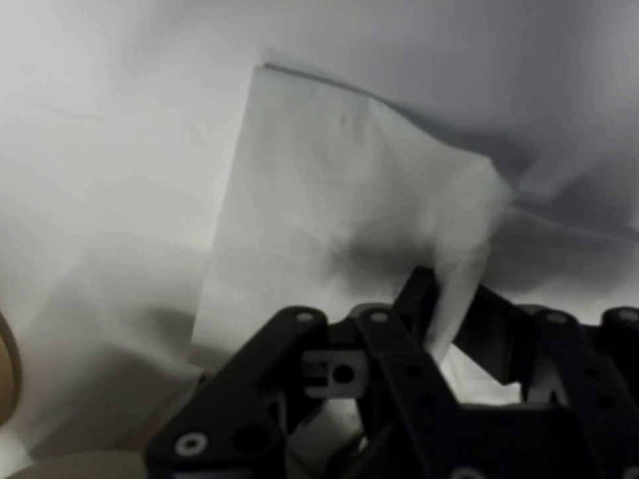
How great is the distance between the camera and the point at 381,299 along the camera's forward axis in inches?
6.60

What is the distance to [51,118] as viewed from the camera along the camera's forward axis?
15.5 cm

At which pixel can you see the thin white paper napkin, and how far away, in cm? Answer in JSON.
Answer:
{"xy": [293, 187], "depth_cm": 15.6}

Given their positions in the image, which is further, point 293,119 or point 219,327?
point 219,327

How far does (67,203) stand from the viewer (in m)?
0.165

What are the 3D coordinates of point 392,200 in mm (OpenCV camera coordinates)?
(23, -12, 154)

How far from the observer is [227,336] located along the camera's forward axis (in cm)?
17.9

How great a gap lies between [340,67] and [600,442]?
11.3cm

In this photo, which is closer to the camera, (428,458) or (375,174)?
(428,458)

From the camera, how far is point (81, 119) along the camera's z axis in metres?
0.154

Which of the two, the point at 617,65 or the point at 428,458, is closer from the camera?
the point at 428,458

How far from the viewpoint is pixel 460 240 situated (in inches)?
6.09

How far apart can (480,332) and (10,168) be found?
0.500 ft

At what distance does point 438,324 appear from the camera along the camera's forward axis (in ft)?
0.404

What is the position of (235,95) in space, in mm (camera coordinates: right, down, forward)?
(-25, -43, 148)

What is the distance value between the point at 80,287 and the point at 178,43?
0.091 metres

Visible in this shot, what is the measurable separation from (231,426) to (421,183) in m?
0.094

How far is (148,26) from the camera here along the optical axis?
143 mm
